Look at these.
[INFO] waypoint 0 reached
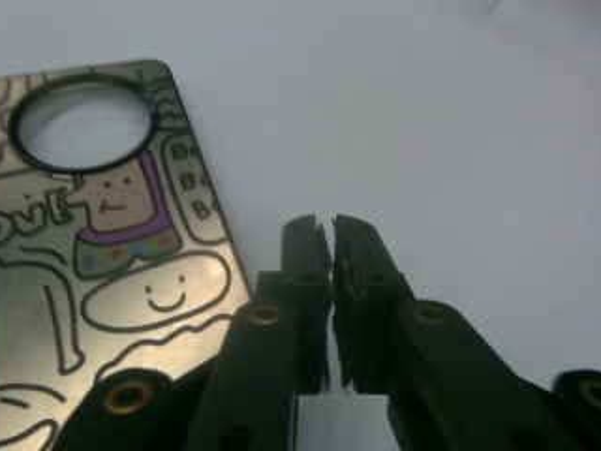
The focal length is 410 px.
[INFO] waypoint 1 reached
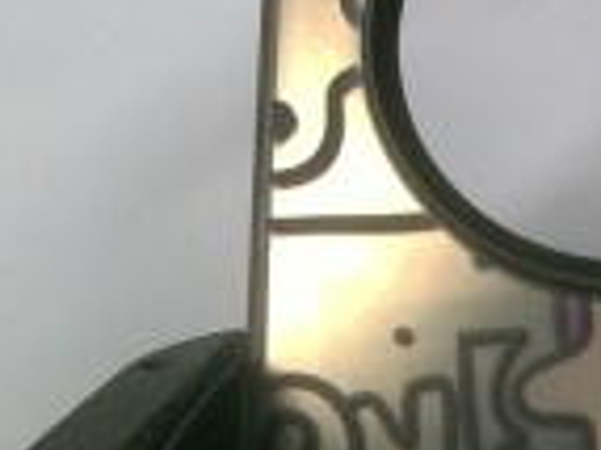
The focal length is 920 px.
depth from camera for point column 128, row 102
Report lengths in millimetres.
214
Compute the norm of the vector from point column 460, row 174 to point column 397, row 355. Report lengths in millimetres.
107
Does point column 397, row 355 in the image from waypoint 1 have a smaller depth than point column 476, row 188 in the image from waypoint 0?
yes
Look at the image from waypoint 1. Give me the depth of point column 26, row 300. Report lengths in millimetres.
195
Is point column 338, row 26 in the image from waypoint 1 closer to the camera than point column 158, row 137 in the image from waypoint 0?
yes
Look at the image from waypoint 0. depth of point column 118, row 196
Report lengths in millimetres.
145
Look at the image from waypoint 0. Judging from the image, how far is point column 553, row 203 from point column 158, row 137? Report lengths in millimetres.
181
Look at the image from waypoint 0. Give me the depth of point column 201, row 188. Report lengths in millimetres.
152
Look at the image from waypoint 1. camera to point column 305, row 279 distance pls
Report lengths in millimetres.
88
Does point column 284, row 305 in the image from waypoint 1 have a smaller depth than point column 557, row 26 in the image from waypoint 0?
yes
